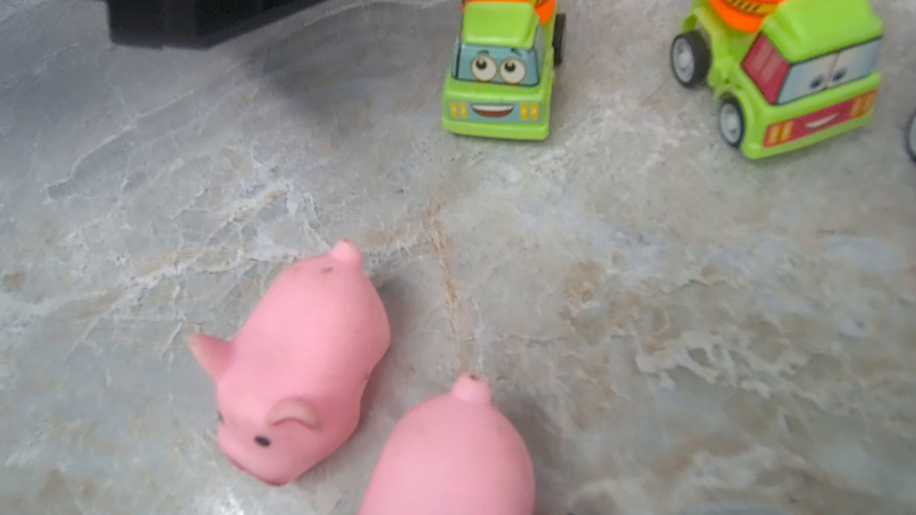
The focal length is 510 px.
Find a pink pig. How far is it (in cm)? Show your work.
Location: (292, 373)
Endpoints: (258, 304), (351, 434)
Size in the image = √((351 - 258)² + (434 - 304)²) = 160 px
True size ≈ 3.2 cm
Distance from the camera = focal length · true size / size in the image = 510 · 3.2 / 160 = 10.2 cm
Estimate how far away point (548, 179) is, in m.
0.138
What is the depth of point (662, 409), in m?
0.108
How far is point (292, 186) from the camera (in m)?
0.157
